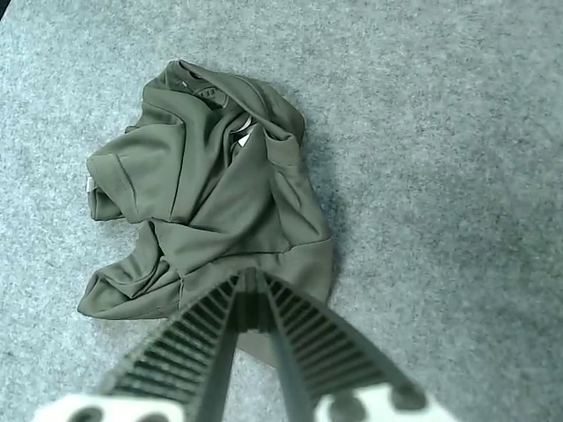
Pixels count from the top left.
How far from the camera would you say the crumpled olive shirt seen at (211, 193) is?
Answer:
28.9 cm
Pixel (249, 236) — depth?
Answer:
29.9 cm
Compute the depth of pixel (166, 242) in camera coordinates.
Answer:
29.3 cm
